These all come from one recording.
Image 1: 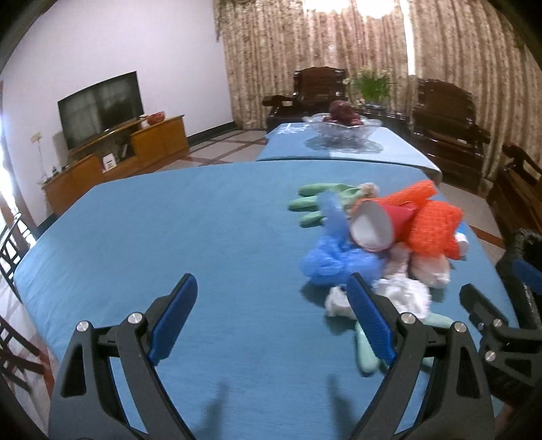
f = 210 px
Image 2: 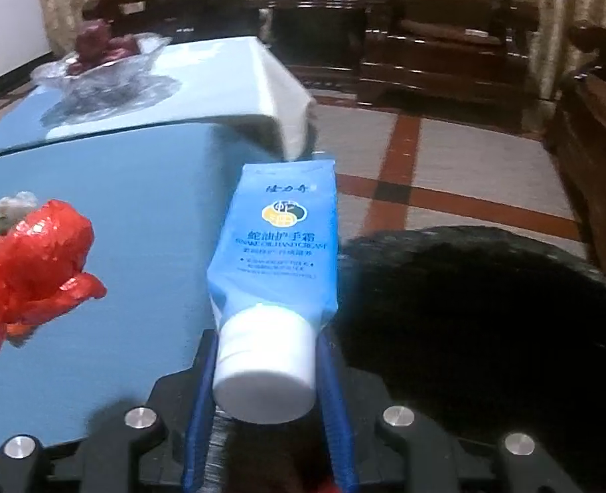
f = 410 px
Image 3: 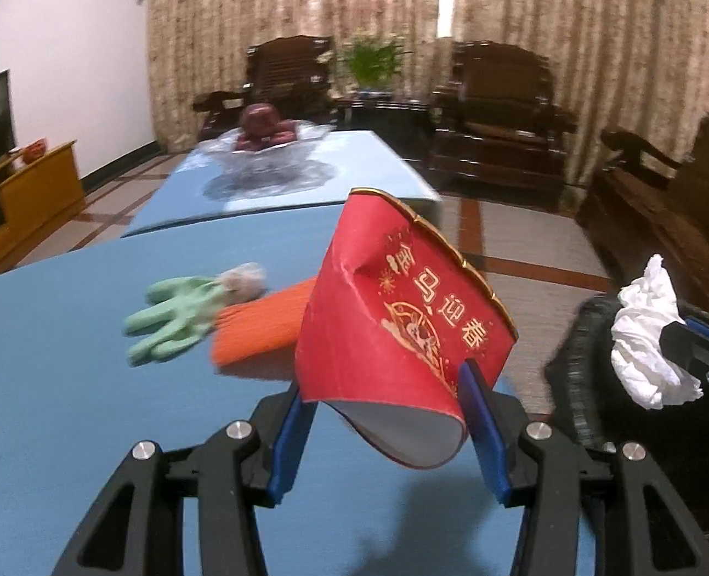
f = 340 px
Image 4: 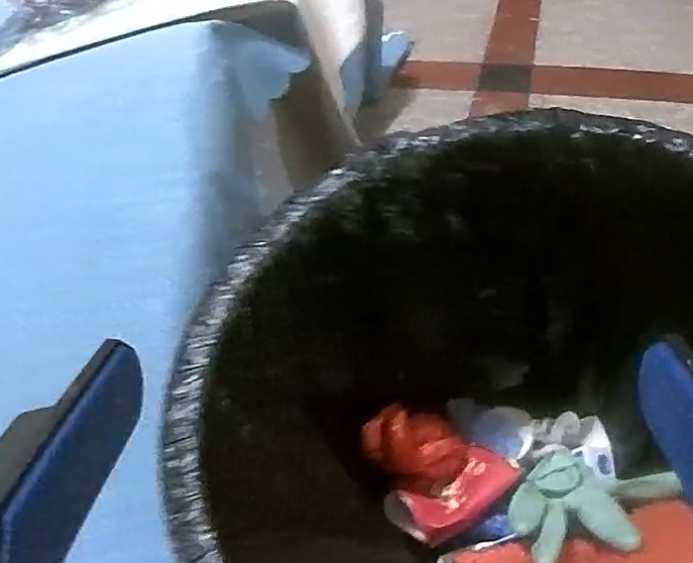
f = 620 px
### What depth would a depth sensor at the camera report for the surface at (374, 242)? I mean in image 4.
342 mm

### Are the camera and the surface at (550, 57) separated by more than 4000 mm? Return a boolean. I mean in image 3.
false

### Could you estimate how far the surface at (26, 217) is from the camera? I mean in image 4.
421 mm

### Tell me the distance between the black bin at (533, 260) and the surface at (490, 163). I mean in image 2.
1342 mm

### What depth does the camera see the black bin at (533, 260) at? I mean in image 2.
275 mm

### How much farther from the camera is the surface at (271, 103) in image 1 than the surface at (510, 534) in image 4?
1751 mm

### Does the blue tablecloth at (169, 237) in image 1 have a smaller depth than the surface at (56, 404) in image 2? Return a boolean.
false

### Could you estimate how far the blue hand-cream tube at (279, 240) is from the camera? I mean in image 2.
152 mm

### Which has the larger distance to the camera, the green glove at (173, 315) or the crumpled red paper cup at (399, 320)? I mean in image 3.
the green glove

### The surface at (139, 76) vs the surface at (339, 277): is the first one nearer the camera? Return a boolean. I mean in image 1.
false

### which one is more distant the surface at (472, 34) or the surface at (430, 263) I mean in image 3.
the surface at (472, 34)

